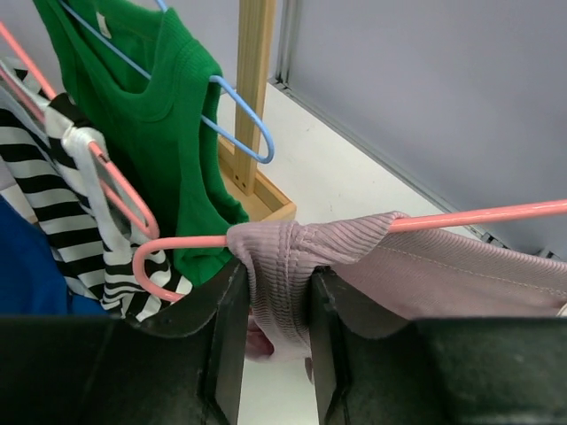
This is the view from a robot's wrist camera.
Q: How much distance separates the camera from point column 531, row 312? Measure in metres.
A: Maybe 0.163 m.
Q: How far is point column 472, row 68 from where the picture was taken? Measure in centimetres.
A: That's 59.3 cm.
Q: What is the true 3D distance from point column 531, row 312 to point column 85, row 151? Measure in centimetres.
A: Around 23.6 cm, point to point.
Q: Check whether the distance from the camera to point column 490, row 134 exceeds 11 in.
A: Yep
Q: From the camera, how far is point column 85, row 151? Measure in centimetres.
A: Its depth is about 17.8 cm.
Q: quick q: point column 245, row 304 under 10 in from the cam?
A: Yep
